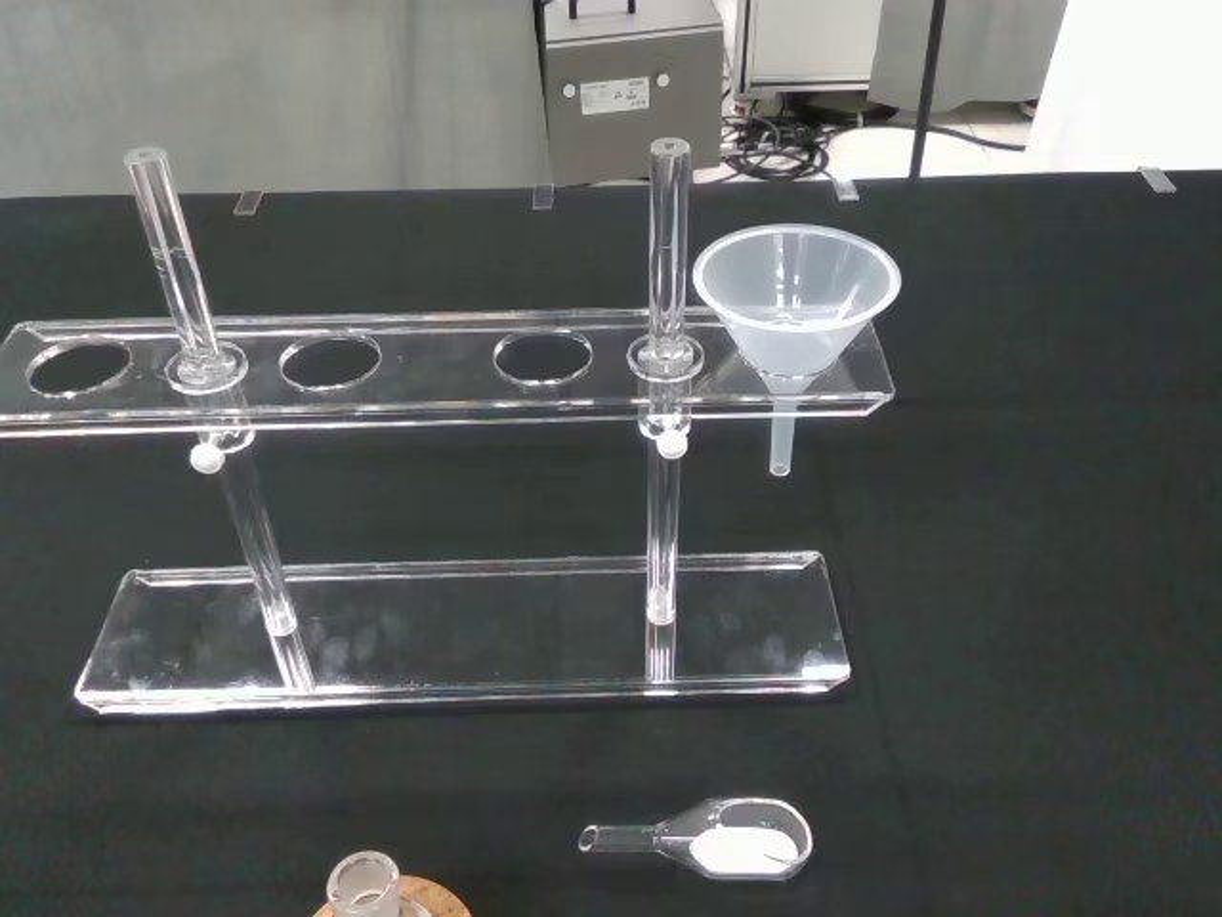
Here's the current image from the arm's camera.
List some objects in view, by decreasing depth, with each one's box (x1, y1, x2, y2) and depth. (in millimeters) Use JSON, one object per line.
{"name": "black cable", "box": [716, 115, 831, 183], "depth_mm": 2414}
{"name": "gray metal box", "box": [544, 0, 724, 185], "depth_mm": 2049}
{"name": "clear acrylic funnel rack", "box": [0, 139, 894, 714], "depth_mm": 637}
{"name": "white plastic funnel", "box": [693, 225, 901, 476], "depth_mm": 540}
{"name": "clear glass scoop", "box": [579, 797, 813, 881], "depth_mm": 534}

